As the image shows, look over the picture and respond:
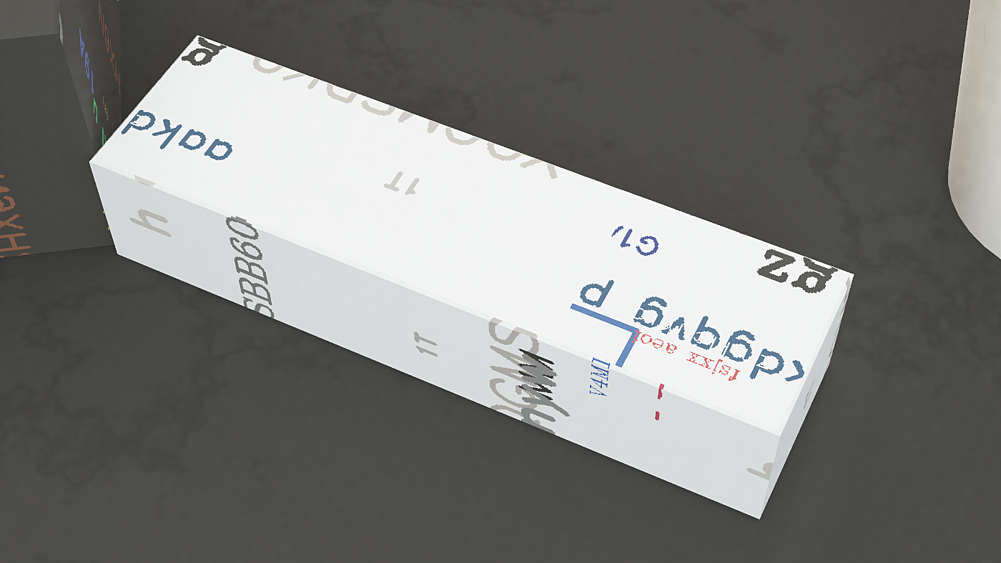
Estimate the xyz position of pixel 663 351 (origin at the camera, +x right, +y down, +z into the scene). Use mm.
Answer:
(36, 15, 359)

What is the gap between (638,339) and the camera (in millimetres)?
360

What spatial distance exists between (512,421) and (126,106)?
14.8cm

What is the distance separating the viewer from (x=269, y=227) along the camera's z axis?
1.247ft

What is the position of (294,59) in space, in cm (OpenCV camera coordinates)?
(-5.9, -6.3, 46.5)

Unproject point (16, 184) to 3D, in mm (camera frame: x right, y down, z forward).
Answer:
(-118, -24, 401)

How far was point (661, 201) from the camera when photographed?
0.433 m

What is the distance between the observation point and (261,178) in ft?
1.277

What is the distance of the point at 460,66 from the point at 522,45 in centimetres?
2.0

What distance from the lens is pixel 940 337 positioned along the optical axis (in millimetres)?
406

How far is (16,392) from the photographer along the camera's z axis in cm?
39.8

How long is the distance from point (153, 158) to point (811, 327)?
160 millimetres

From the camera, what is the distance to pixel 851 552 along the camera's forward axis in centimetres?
37.1

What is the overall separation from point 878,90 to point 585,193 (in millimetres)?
116

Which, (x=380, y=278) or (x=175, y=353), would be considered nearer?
(x=380, y=278)

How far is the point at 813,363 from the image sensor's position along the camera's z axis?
0.357 metres

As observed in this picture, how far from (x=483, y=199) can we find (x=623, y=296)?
0.043m

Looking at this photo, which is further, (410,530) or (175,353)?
(175,353)

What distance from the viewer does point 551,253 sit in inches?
14.77

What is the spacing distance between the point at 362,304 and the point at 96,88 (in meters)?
0.091
